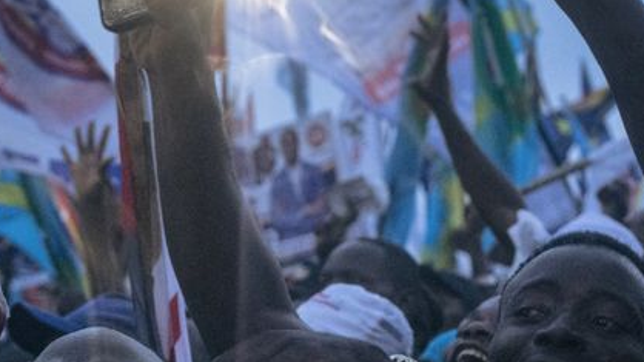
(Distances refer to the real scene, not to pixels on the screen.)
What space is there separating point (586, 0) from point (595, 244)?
0.72m

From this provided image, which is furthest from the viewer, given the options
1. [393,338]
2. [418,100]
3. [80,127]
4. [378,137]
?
[378,137]

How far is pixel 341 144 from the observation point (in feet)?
33.7

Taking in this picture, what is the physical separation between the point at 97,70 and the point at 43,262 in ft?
10.9

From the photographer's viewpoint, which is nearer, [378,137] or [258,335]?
[258,335]

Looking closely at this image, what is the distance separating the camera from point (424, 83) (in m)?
6.51

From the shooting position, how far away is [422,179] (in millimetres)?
9489

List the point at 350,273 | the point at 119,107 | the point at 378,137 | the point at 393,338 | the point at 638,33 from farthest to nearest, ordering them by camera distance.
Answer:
the point at 378,137
the point at 350,273
the point at 393,338
the point at 119,107
the point at 638,33

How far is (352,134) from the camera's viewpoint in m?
10.2

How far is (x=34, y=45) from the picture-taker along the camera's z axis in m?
7.07

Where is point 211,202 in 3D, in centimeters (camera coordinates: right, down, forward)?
(-23, 5, 286)

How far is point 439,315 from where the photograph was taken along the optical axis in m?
6.14

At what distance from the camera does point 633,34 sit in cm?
248

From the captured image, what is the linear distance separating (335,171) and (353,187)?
28.5 inches

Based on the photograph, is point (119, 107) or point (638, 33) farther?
point (119, 107)

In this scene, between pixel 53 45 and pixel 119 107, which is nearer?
pixel 119 107

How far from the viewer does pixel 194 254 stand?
2.86 m

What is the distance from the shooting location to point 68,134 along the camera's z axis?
7.07 m

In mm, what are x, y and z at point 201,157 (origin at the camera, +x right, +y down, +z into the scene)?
(-255, -48, 2860)

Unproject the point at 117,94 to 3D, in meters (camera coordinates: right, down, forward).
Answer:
(-0.50, -0.21, 3.35)

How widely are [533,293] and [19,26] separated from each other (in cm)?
472

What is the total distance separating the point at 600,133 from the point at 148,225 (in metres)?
9.88

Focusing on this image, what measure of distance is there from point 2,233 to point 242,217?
25.3 feet
